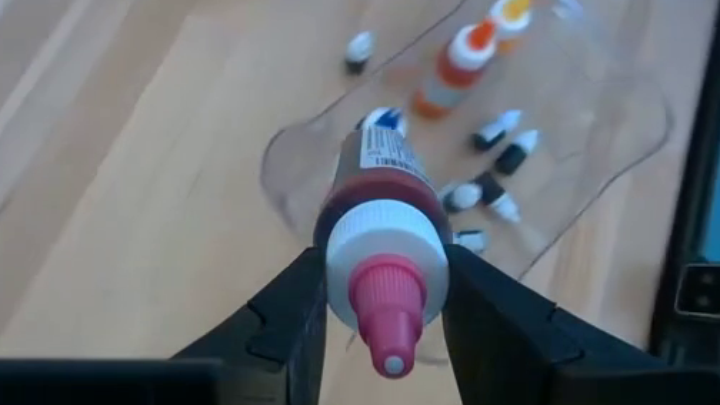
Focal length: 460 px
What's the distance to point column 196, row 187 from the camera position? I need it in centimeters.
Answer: about 36.4cm
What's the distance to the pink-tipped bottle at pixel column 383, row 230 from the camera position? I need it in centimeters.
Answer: about 9.6cm
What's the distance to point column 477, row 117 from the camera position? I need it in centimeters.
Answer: about 42.5cm
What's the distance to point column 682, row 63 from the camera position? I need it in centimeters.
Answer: about 48.2cm
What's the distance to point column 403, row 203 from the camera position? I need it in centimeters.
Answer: about 10.6cm
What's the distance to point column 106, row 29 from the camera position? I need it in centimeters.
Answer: about 37.6cm
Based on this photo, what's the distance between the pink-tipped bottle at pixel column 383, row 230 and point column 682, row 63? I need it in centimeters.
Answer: about 52.3cm
